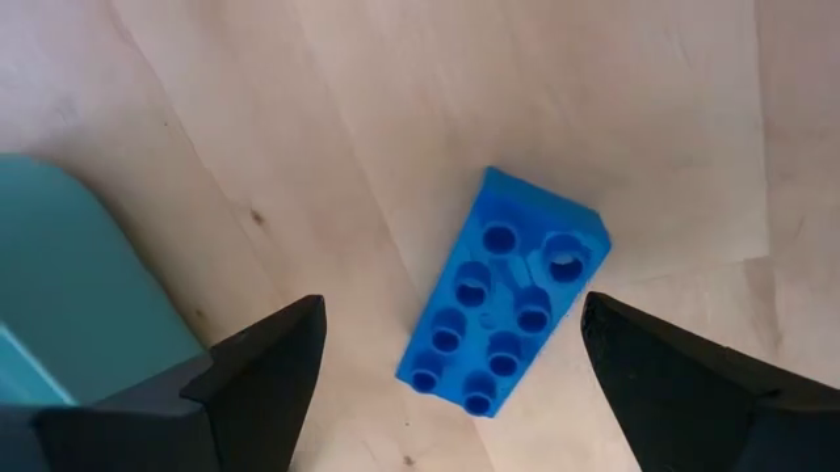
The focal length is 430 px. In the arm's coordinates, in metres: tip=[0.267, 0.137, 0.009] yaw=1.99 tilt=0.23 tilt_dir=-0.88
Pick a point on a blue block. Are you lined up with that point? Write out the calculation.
Blue block: pixel (503, 294)
Spot straight below the gripper: (467, 296)
Gap right in the picture ≈ 0.010 m
Gap up in the picture ≈ 0.001 m
Picture right, in the arm's axes = (cos(yaw), sin(yaw)) = (cos(1.99), sin(1.99)) = (-0.407, 0.913)
Picture up, in the arm's axes = (-sin(yaw), cos(yaw)) = (-0.913, -0.407)
Move = gap right * picture right + gap up * picture up = 0.010 * (-0.407, 0.913) + 0.001 * (-0.913, -0.407) = (-0.005, 0.009) m
Target = tip + move = (0.267, 0.137) + (-0.005, 0.009) = (0.262, 0.146) m
Length of the move = sqrt((-0.005)^2 + 0.009^2) = 0.010 m
Lined up (within 0.02 m)? 0.010 < 0.02, so yes
